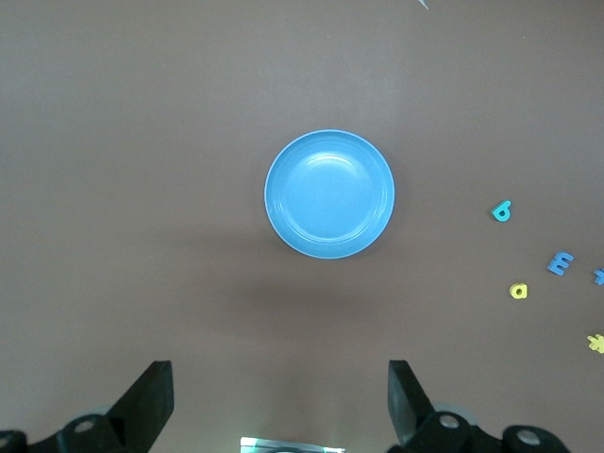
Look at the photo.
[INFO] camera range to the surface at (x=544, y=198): 58 centimetres
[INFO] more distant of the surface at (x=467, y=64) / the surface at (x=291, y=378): the surface at (x=291, y=378)
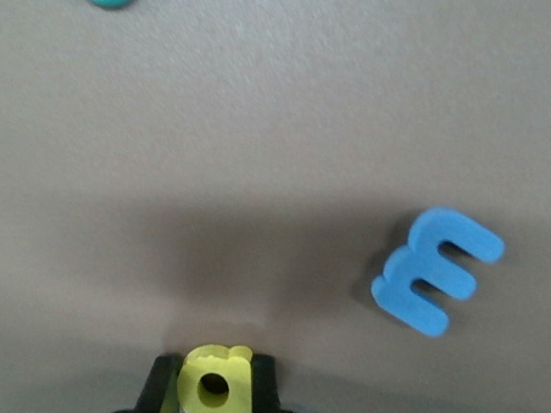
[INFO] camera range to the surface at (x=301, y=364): 16 centimetres
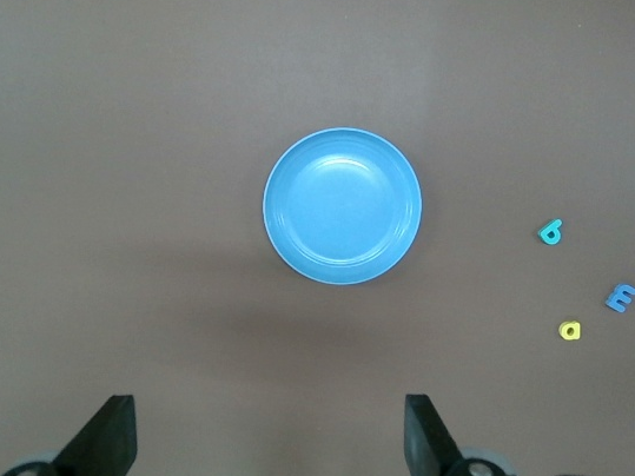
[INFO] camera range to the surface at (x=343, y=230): 59 centimetres
